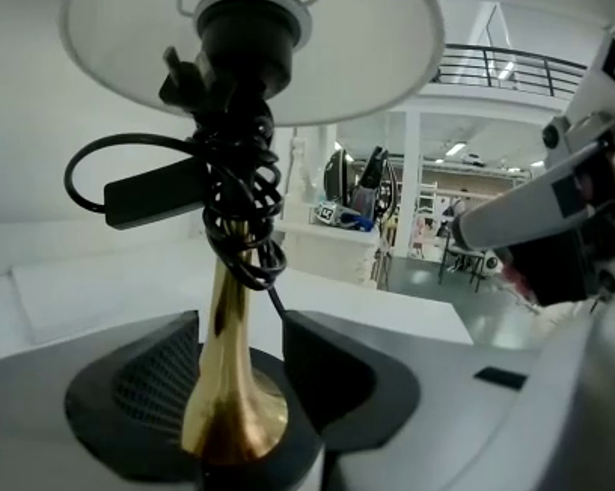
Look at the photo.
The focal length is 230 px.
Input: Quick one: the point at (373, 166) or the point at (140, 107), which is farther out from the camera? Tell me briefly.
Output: The point at (373, 166), by depth.
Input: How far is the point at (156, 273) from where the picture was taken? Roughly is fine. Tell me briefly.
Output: About 35 cm.
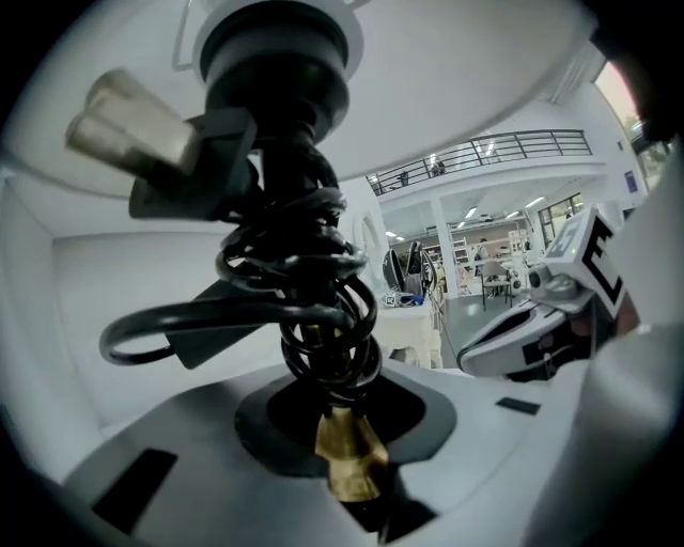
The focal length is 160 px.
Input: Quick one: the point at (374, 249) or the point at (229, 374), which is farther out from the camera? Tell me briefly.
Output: The point at (374, 249), by depth.
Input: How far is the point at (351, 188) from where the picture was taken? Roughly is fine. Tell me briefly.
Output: About 146 cm.
